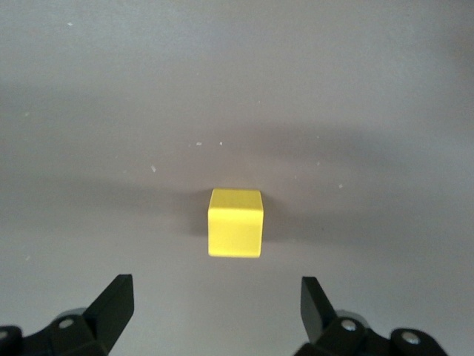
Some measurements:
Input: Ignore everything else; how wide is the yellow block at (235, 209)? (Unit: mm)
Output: 49 millimeters.
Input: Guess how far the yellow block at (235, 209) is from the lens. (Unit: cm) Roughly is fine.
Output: 26 centimeters.
